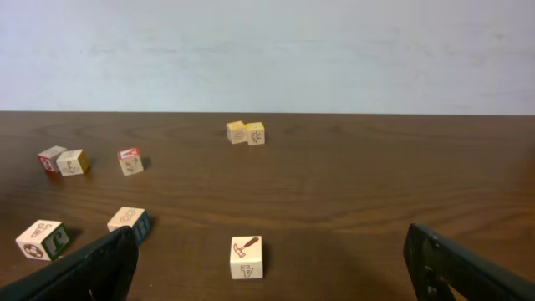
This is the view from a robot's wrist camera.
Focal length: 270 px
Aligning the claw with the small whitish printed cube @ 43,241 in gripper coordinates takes 9 inches left and 5 inches down.
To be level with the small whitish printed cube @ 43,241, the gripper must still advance 5 inches.
